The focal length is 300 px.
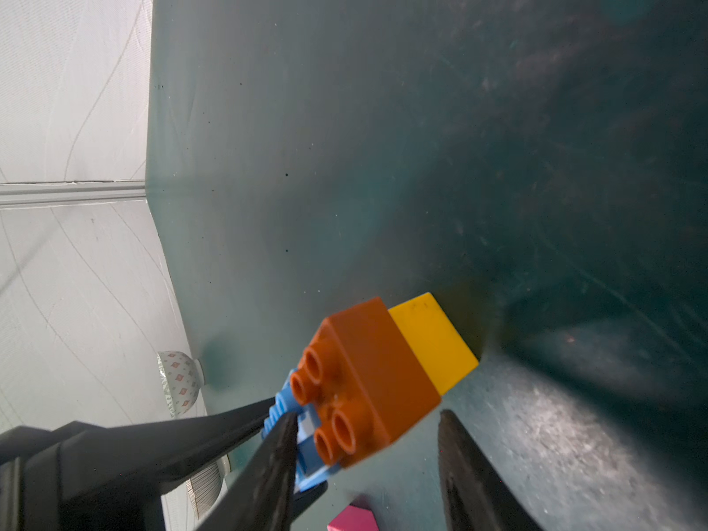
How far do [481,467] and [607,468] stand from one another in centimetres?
4.8

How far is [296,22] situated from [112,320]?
76.2 centimetres

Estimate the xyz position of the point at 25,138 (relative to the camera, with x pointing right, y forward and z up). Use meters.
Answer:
(-0.600, 0.549, 0.216)

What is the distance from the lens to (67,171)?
2.098 ft

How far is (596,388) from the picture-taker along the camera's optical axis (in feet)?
0.272

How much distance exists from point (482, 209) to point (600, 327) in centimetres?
4.5

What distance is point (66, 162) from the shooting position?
621mm

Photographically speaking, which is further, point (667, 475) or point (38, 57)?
point (38, 57)

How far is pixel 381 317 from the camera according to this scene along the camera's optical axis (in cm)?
8.6

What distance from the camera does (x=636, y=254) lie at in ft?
0.236

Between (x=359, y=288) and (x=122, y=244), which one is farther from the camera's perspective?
(x=122, y=244)

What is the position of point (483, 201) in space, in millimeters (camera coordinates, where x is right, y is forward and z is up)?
(43, 98, 20)

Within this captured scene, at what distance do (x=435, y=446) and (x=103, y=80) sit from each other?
0.708 meters

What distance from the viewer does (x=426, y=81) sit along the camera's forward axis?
0.107m

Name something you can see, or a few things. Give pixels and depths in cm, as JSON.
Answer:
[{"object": "orange brick", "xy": [370, 382], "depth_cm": 7.5}]

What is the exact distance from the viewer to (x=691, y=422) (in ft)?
0.229

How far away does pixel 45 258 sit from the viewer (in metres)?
0.633

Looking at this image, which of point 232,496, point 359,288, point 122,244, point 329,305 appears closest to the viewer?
point 232,496
